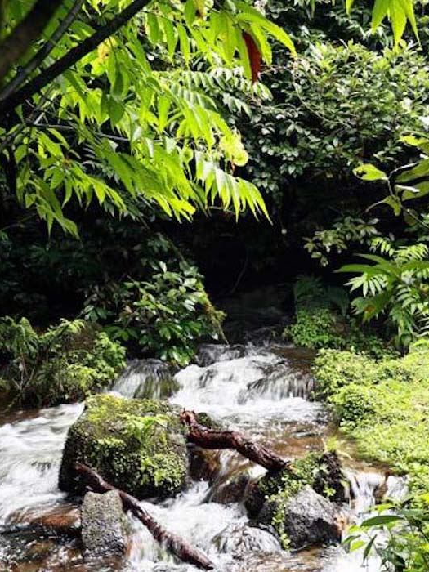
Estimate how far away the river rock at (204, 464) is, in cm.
480.1
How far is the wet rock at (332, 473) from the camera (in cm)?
410.9
